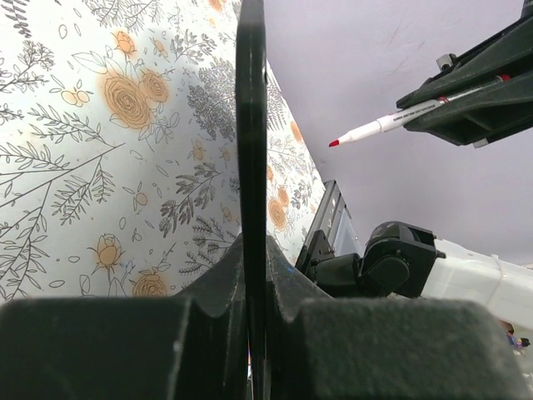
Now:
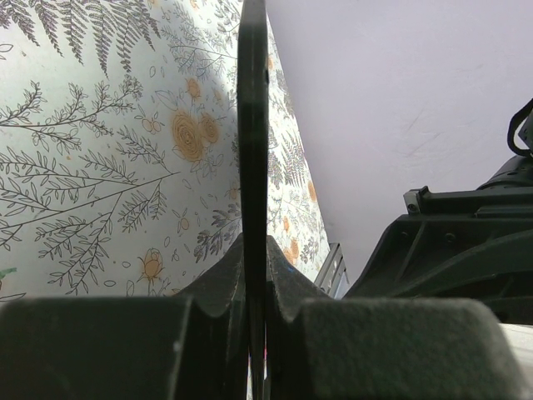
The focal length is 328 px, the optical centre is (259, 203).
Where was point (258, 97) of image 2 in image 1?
on the gripper
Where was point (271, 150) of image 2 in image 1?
hidden
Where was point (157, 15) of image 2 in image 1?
out of view
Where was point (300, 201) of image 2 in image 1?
[283, 145]
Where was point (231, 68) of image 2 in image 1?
[172, 10]
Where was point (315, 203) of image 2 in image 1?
[301, 144]
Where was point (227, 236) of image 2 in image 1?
[199, 200]
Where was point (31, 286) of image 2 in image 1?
out of view
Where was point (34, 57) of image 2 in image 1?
out of view
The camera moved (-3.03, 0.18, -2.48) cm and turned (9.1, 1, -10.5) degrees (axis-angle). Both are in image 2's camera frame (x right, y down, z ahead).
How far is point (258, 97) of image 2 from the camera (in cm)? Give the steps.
In image 1: it moves with the camera, so can't triangulate
Depth ≈ 6.0 cm
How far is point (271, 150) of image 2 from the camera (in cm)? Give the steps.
In image 1: hidden, so can't triangulate
Depth ≈ 46.1 cm
